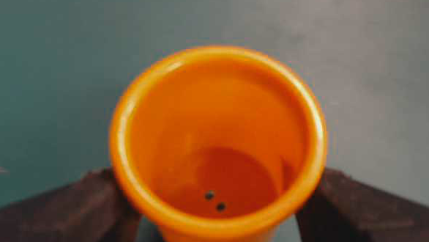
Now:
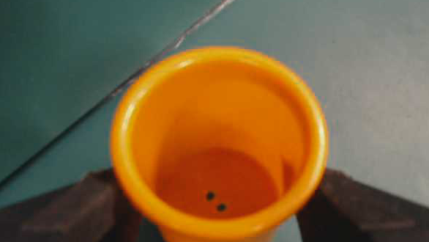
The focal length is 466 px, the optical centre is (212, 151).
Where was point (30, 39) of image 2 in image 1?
out of view
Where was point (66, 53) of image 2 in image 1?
out of view
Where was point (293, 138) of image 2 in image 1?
moved
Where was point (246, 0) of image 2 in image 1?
out of view
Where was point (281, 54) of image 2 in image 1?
[7, 5]
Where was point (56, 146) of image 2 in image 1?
out of view
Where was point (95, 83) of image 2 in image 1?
out of view
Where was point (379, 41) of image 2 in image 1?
out of view
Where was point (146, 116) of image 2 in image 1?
moved
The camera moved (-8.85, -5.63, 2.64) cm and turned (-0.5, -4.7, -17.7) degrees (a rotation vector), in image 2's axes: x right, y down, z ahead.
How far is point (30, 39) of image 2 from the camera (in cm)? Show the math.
Match in image 1: out of view, so can't triangulate
Depth by eye ≈ 20.6 cm
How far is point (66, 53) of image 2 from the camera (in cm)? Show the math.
Match in image 1: out of view, so can't triangulate
Depth by eye ≈ 20.4 cm
